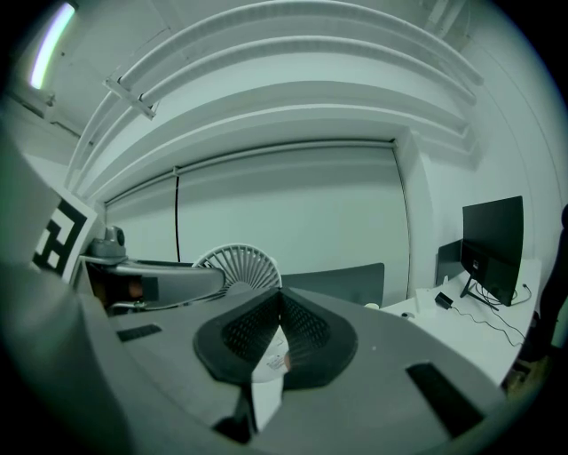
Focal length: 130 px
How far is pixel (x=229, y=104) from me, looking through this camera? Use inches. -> Roughly 25.4 inches from the viewpoint.
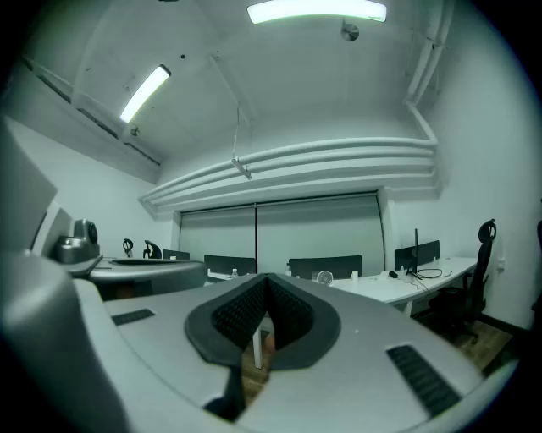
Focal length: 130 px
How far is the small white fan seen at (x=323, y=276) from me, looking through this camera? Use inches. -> Roughly 39.3 inches from the viewpoint.
